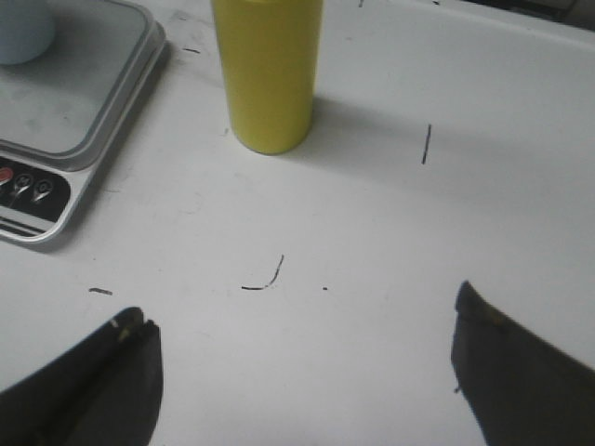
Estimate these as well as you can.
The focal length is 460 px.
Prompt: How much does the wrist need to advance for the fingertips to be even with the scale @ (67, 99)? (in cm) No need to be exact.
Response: 23

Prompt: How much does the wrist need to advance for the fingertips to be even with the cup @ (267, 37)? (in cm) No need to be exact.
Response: 16

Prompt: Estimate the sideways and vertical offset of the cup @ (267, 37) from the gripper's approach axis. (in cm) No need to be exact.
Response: left: 2 / up: 7

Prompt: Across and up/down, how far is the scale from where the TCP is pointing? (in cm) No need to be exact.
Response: left: 16 / up: 3

